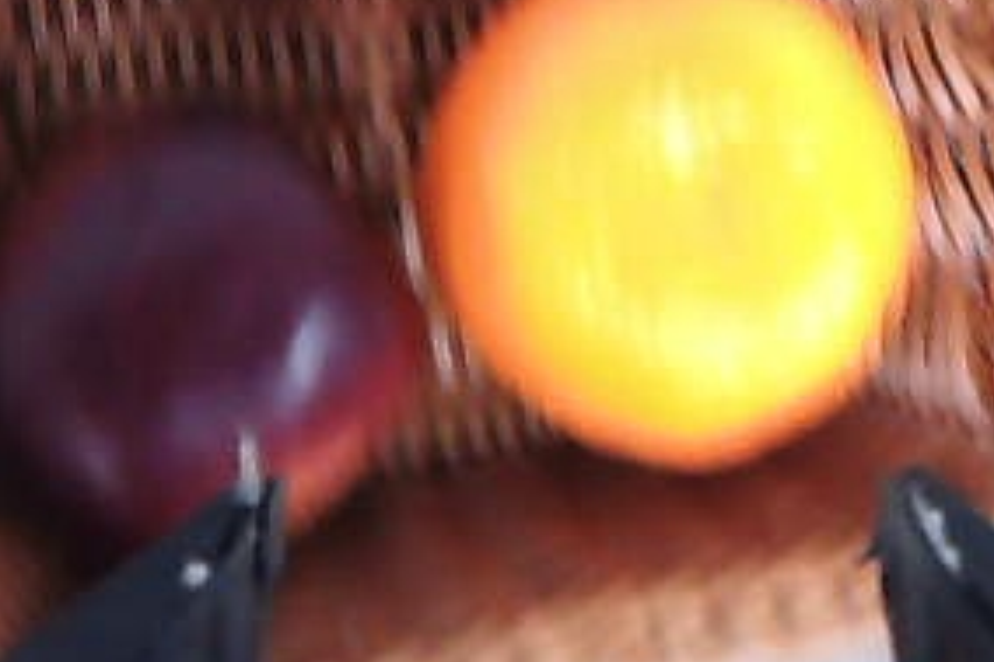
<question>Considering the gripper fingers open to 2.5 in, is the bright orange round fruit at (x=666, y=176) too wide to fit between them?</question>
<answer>Yes</answer>
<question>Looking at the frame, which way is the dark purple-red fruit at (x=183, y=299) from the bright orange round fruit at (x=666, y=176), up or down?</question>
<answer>Down</answer>
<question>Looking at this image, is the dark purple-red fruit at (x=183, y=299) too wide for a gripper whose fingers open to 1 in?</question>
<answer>Yes</answer>
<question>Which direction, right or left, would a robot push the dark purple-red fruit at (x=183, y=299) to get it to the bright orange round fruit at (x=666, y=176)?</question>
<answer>Right</answer>
